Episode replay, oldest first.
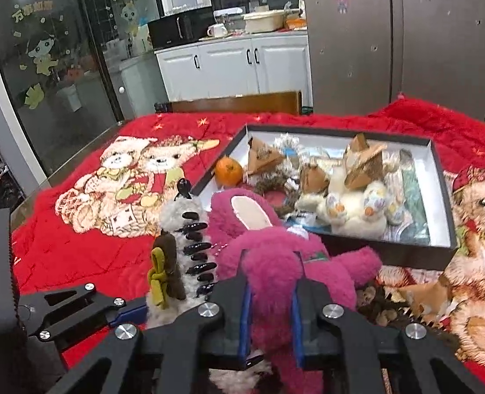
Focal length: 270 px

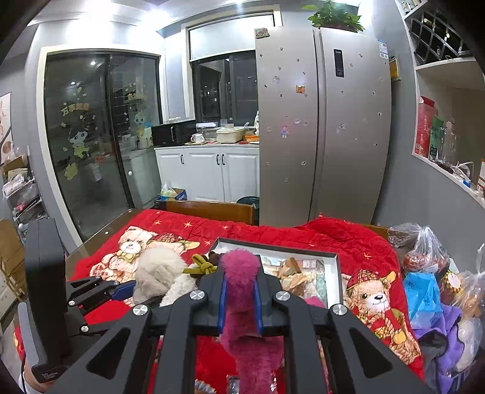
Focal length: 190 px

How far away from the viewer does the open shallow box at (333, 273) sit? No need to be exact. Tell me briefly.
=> 378 mm.
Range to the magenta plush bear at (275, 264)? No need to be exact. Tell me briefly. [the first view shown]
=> 110 mm.
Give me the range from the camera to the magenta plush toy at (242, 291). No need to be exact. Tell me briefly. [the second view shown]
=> 95 mm, roughly.
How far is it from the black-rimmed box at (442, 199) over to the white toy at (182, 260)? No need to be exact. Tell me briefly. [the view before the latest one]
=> 301 mm
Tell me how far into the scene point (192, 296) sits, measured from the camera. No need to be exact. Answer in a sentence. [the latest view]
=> Its depth is about 75 mm.
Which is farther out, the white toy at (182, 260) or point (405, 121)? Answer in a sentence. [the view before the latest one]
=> That would be point (405, 121).
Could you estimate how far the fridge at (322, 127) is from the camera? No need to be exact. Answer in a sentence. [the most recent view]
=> The fridge at (322, 127) sits about 1012 mm away.
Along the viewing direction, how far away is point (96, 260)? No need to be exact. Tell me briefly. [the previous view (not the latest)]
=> 336 mm or so.
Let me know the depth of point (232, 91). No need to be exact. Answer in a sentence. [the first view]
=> I'd say 1909 mm.
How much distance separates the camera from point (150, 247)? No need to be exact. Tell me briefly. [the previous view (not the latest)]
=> Approximately 337 mm.
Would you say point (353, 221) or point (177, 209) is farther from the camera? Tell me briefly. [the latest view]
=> point (353, 221)
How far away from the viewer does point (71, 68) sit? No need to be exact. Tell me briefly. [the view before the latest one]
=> Close to 1468 mm.
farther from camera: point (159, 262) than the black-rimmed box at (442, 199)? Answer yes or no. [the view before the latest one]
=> no
